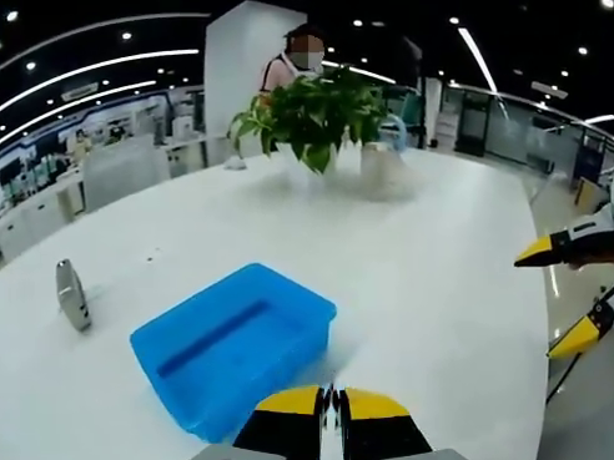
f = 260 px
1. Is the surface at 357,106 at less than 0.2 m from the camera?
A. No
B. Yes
A. No
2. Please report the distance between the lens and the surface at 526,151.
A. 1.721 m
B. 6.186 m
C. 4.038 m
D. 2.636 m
C. 4.038 m
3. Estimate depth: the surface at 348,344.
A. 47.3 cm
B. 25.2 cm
B. 25.2 cm
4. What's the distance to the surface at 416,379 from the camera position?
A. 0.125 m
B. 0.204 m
B. 0.204 m
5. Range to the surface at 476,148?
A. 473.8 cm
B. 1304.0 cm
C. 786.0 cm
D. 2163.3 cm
A. 473.8 cm
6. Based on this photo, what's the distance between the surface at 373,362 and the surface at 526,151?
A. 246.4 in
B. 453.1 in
A. 246.4 in
